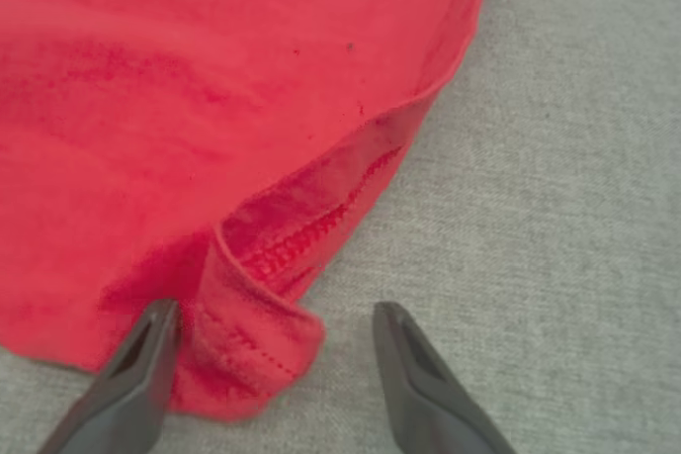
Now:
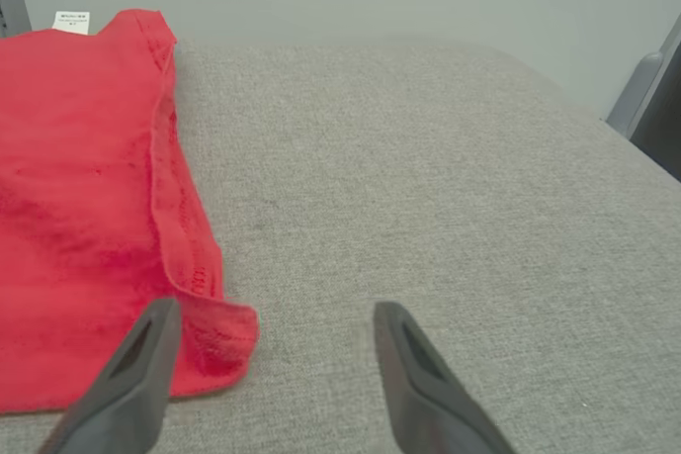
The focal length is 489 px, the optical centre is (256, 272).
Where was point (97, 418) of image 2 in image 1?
on the gripper
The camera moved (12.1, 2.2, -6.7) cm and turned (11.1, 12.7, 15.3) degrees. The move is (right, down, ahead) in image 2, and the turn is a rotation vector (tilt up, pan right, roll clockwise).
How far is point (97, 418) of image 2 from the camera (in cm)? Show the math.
In image 1: it moves with the camera, so can't triangulate
Depth ~ 7.5 cm
